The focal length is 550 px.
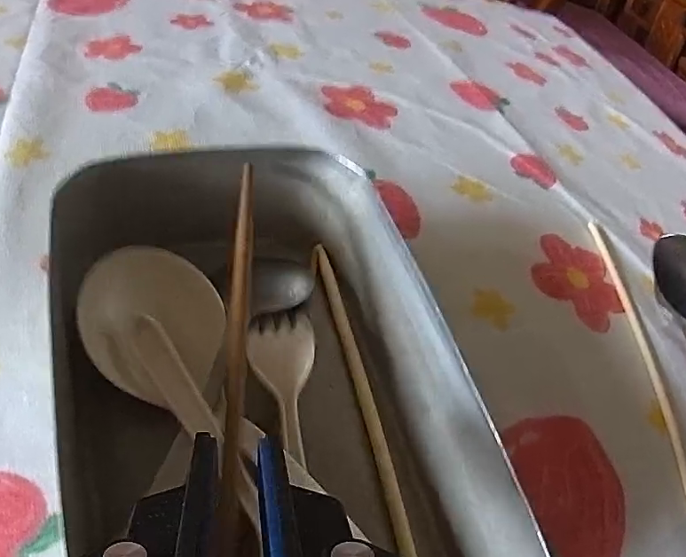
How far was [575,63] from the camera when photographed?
22.91 inches

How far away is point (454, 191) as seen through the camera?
12.76 inches

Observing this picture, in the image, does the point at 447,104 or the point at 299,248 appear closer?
the point at 299,248

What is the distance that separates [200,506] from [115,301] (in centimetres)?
11.1

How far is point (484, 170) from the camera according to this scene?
13.74 inches

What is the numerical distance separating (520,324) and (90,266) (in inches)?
7.88

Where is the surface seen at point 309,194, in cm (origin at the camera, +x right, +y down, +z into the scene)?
(-1.4, -3.6, 23.1)

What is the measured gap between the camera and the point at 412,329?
0.193 m

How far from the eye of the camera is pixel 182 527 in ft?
0.267

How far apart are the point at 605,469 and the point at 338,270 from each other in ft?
0.510

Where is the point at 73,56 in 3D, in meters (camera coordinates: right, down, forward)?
(-0.190, -0.168, 0.342)

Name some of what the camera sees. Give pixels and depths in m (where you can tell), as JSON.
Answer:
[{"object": "pale plastic spoon", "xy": [144, 315], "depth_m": 0.182}, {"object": "strawberry-print cloth", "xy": [153, 66], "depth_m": 0.347}, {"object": "light chopstick", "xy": [366, 404], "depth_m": 0.207}, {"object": "pale fork", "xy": [286, 368], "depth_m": 0.186}, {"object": "brown chopstick", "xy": [241, 279]}]

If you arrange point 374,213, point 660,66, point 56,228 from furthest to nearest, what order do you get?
point 660,66
point 374,213
point 56,228

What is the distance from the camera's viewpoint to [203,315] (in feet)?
0.638

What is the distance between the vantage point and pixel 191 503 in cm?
8.8

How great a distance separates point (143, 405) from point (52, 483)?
4.4 cm

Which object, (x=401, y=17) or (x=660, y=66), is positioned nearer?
(x=401, y=17)

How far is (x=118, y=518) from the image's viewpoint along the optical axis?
6.17 inches
